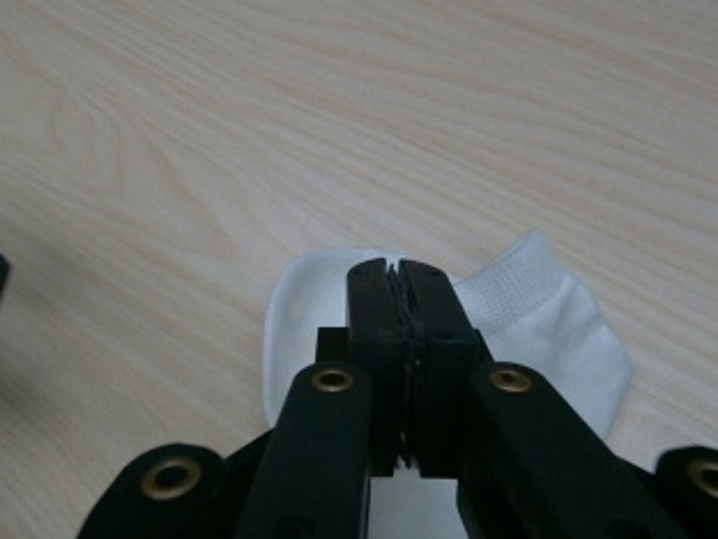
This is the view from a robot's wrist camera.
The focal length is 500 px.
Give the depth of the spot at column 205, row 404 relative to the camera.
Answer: 0.156 m
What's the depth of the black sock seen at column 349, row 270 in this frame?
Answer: Not found
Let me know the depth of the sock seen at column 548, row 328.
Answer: 0.162 m
